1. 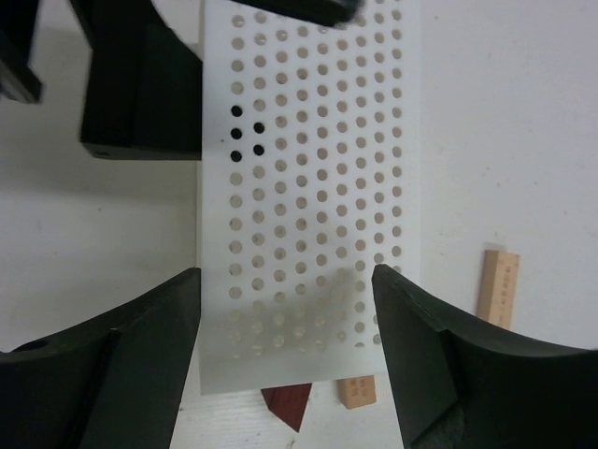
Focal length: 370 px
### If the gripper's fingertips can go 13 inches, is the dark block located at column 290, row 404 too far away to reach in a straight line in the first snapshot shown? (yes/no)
no

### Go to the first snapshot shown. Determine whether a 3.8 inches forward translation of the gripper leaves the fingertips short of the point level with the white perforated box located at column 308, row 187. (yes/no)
no

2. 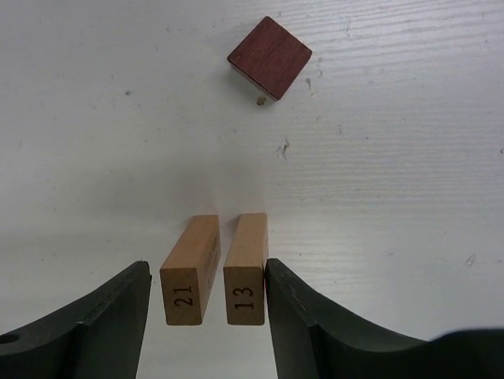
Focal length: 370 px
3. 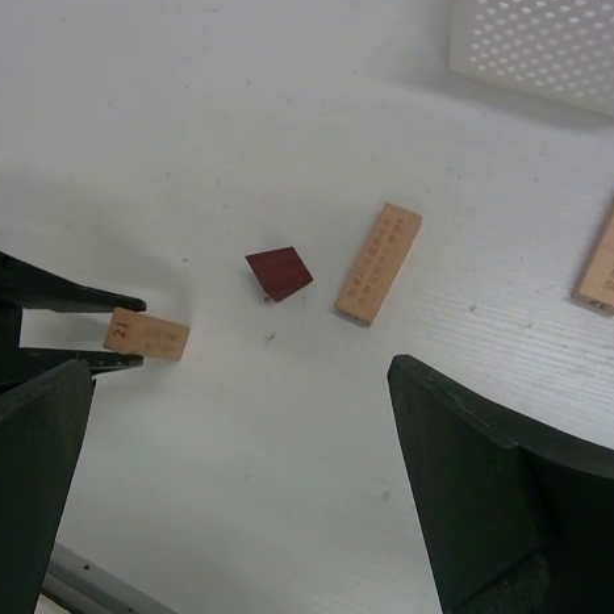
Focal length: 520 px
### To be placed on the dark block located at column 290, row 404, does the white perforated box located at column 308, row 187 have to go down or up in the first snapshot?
down

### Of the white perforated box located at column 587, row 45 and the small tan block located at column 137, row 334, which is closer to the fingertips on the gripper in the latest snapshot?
small tan block

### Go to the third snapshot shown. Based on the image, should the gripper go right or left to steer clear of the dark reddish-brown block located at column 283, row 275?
left

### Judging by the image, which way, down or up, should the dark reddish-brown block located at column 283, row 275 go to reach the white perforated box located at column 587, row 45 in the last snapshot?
up

